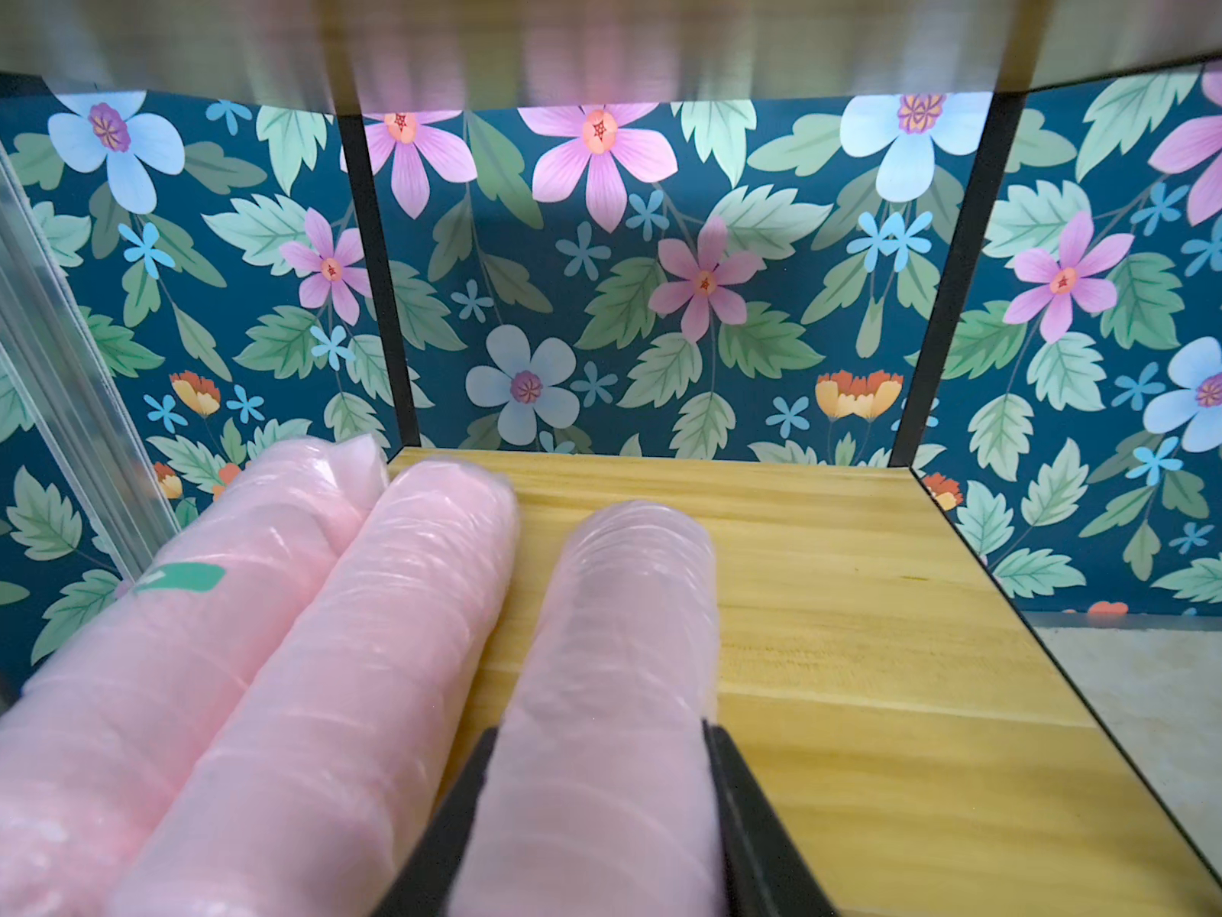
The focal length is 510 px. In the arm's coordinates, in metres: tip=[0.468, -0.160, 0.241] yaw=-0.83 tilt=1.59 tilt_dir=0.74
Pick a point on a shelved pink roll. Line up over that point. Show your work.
Shelved pink roll: at (295, 819)
Spot straight below the gripper: (607, 913)
Gap right in the picture ≈ -0.055 m
Gap up in the picture ≈ -0.008 m (as if seen from straight overhead; perspective puts the point's pixel above the landing spot)
Picture right, in the arm's axes = (cos(yaw), sin(yaw)) = (cos(-0.83), sin(-0.83)) = (0.675, -0.738)
Picture up, in the arm's axes = (-sin(yaw), cos(yaw)) = (0.738, 0.675)
Move = gap right * picture right + gap up * picture up = -0.055 * (0.675, -0.738) + (-0.008) * (0.738, 0.675) = (-0.043, 0.035) m
Target = tip + move = (0.468, -0.160) + (-0.043, 0.035) = (0.425, -0.125) m
Length of the move = sqrt((-0.043)^2 + 0.035^2) = 0.055 m
Lined up before the move (within 0.02 m)? 0.055 >= 0.02, so no
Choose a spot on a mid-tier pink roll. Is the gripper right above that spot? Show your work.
Mid-tier pink roll: at (31, 829)
Spot straight below the gripper: (607, 913)
Gap right in the picture ≈ -0.102 m
Gap up in the picture ≈ -0.008 m (as if seen from straight overhead; perspective puts the point's pixel above the landing spot)
Picture right, in the arm's axes = (cos(yaw), sin(yaw)) = (cos(-0.83), sin(-0.83)) = (0.675, -0.738)
Picture up, in the arm's axes = (-sin(yaw), cos(yaw)) = (0.738, 0.675)
Move = gap right * picture right + gap up * picture up = -0.102 * (0.675, -0.738) + (-0.008) * (0.738, 0.675) = (-0.075, 0.070) m
Target = tip + move = (0.468, -0.160) + (-0.075, 0.070) = (0.393, -0.090) m
Length of the move = sqrt((-0.075)^2 + 0.070^2) = 0.103 m
Lined up (within 0.02 m)? 0.103 >= 0.02, so no
